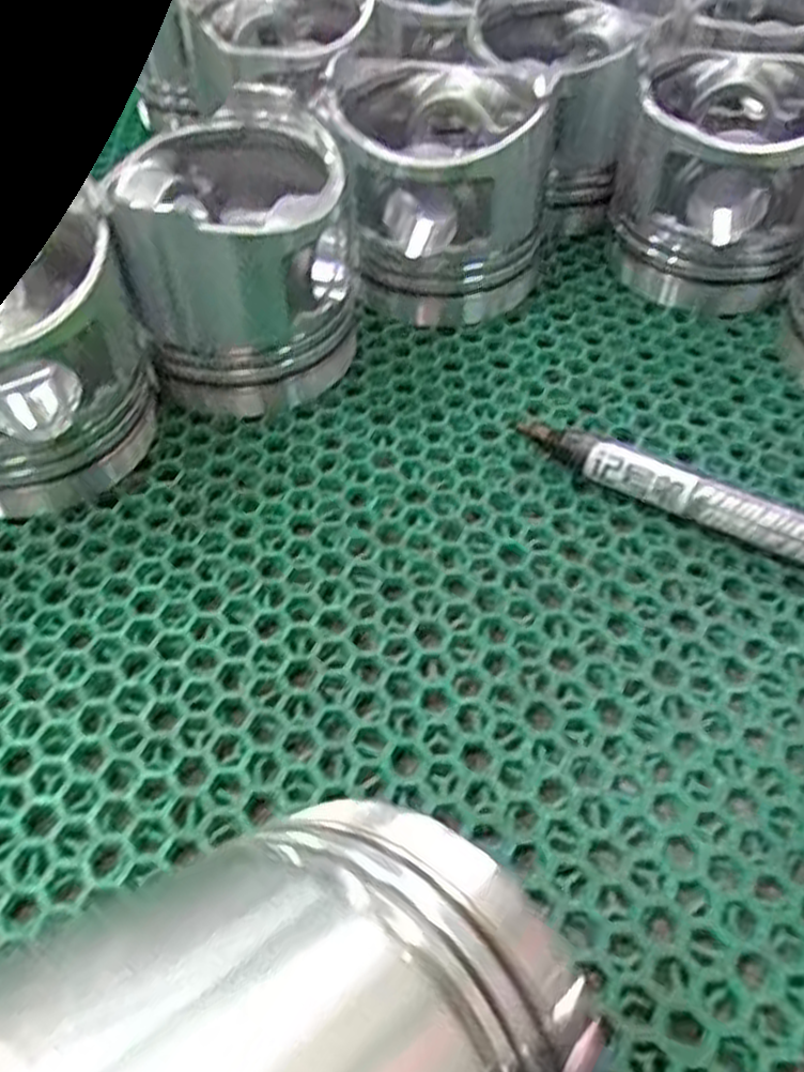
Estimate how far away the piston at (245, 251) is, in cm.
33.4
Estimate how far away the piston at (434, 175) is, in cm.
36.5
